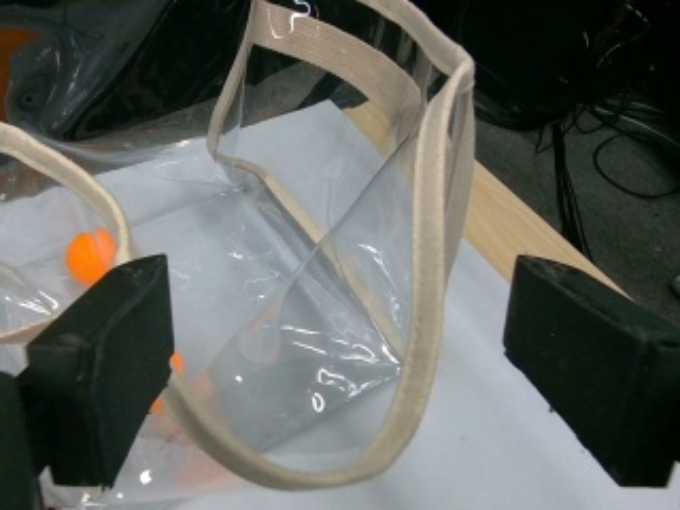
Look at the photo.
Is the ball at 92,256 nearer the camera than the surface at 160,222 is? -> Yes
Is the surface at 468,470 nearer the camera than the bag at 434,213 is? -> No
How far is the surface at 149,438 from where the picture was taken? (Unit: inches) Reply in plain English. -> Along the camera's viewing axis, the surface at 149,438 is 10.4 inches out.
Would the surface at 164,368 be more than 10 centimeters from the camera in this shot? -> No
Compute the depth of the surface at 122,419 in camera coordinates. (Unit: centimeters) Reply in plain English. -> Measured from the camera, the surface at 122,419 is 6.9 centimeters away.
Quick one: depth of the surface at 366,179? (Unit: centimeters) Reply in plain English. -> The surface at 366,179 lies at roughly 41.5 centimeters from the camera.
